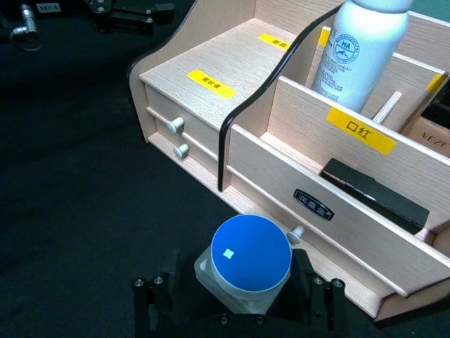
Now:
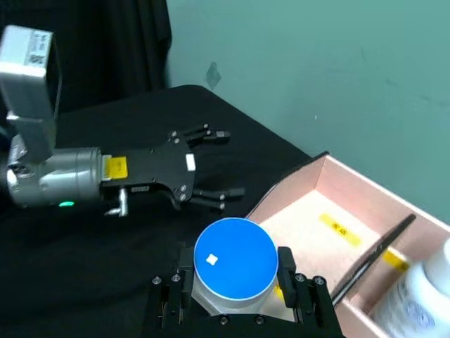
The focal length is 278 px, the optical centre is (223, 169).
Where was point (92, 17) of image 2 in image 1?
out of view
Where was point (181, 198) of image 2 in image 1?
[99, 11]
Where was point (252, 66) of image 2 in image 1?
out of view
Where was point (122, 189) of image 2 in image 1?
[24, 4]
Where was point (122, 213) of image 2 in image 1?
[29, 30]
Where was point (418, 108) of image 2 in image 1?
out of view
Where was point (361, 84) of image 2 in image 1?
out of view
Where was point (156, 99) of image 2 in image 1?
out of view
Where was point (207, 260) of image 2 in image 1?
moved
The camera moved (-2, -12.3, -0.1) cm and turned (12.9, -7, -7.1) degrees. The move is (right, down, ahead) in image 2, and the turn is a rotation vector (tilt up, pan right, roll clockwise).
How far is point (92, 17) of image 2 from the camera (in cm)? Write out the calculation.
Same point in image 1: out of view, so can't triangulate
Depth by eye: about 79.2 cm
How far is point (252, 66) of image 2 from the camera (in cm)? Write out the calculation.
Same point in image 1: out of view, so can't triangulate
Depth by eye: about 60.8 cm
